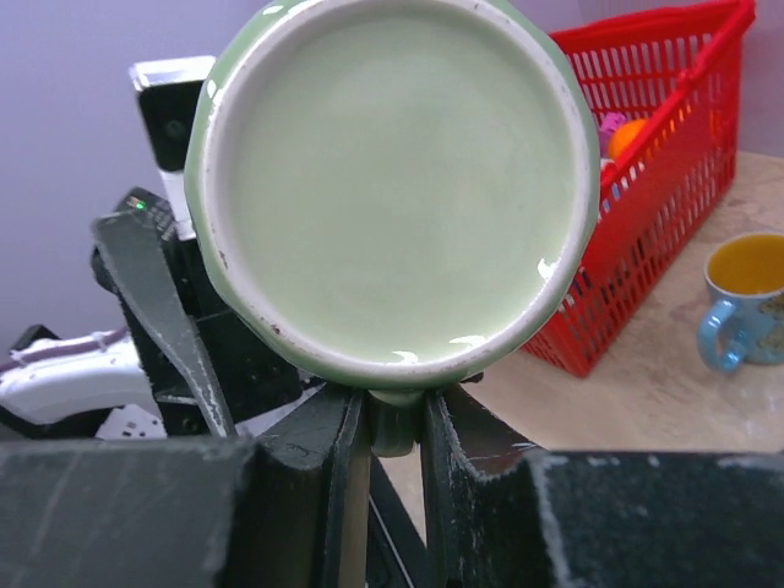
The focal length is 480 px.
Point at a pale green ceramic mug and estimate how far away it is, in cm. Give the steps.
Location: (393, 165)
Opposite edges: (186, 195), (597, 195)
Span in pixels = 597 - 186 = 411 px
True span ≈ 7.7 cm
Depth = focal length × true span / span in pixels = 480 × 7.7 / 411 = 9.0 cm
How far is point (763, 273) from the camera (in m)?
0.493
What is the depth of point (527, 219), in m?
0.091
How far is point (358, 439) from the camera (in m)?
0.088
